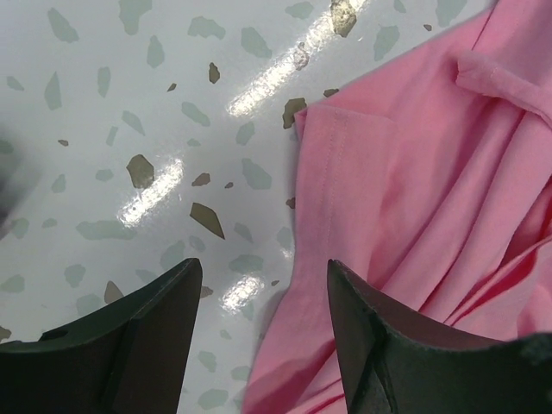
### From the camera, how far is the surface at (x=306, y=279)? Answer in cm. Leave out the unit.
21.1

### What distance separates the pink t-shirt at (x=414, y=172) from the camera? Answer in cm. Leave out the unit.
20.5

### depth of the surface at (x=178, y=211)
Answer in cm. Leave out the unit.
19.3

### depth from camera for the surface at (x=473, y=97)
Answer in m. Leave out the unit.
0.196

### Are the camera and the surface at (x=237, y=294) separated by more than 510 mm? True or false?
False

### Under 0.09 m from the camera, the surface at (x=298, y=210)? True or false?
False

